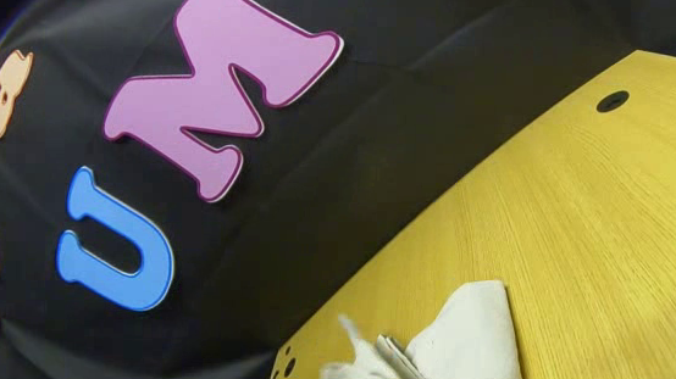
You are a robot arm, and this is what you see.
I'm trying to tell which is farther from the camera, point column 356, row 150 or point column 611, row 176. Tell me briefly.
Point column 356, row 150, by depth.
distance point column 535, row 218 and point column 674, row 180
Answer in meters. Tell me briefly.
Just about 0.165 m.
Let me know the depth of point column 217, row 88. Answer in meters. Tell me briefly.
Looks like 0.646 m.
